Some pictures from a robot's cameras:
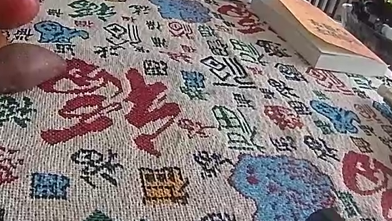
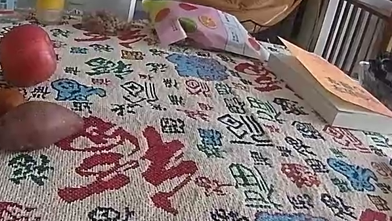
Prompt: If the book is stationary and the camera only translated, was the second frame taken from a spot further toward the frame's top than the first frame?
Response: yes

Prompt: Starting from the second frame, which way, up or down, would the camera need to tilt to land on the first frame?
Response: down

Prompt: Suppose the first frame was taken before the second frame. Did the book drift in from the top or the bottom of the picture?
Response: the top

